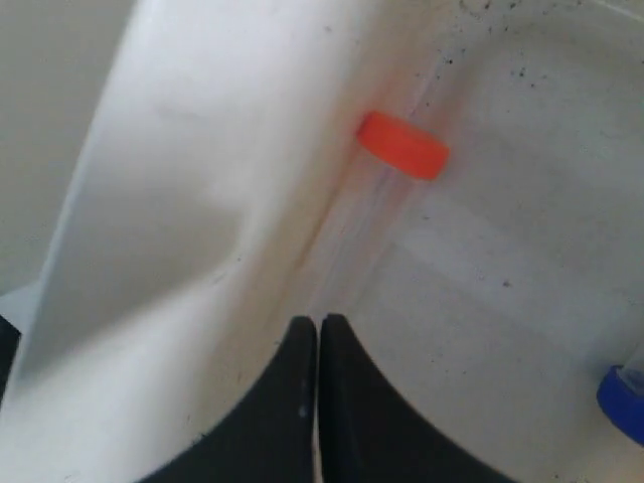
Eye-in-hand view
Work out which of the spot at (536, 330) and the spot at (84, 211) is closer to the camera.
The spot at (84, 211)
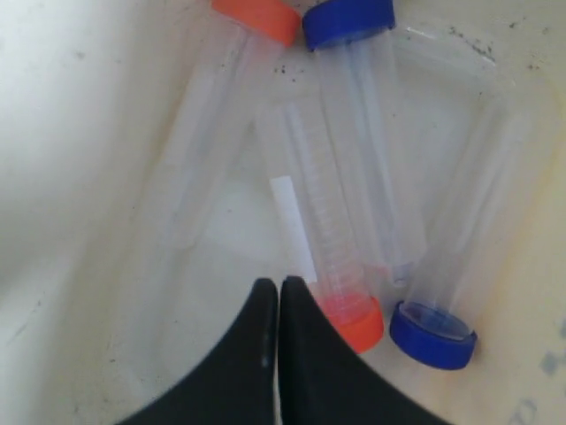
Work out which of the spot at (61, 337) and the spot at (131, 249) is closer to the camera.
The spot at (61, 337)
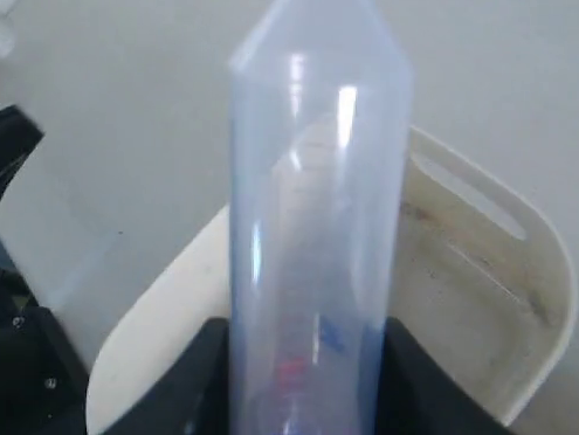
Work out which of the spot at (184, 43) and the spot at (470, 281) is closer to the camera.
The spot at (470, 281)
